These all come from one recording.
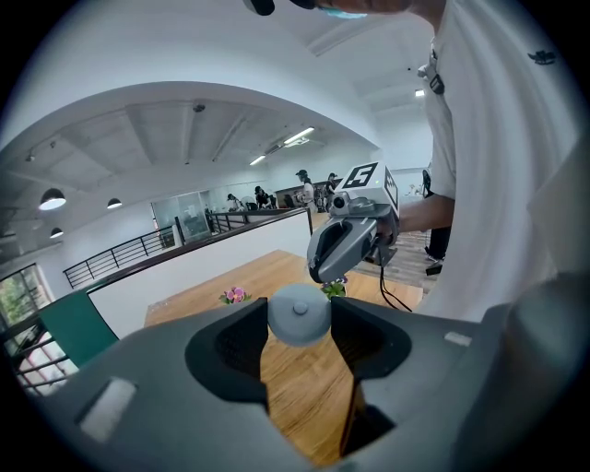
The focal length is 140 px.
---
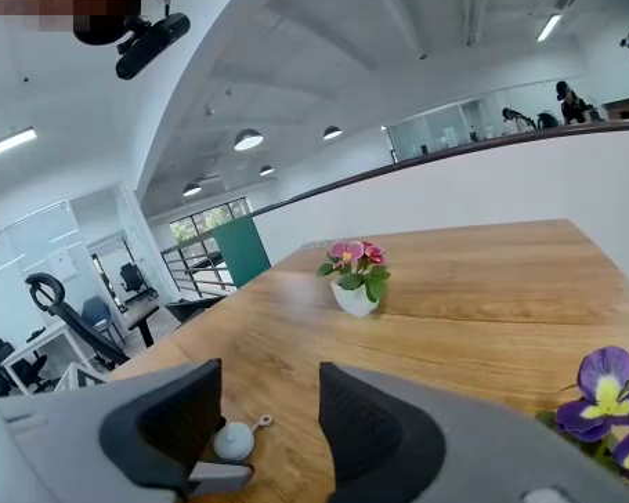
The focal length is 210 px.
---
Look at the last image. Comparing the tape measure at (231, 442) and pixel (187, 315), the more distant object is pixel (187, 315).
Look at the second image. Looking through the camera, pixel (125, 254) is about 377 cm away.
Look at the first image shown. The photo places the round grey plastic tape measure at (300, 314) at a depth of 9 cm.
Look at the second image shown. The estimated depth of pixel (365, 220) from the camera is 82 cm.
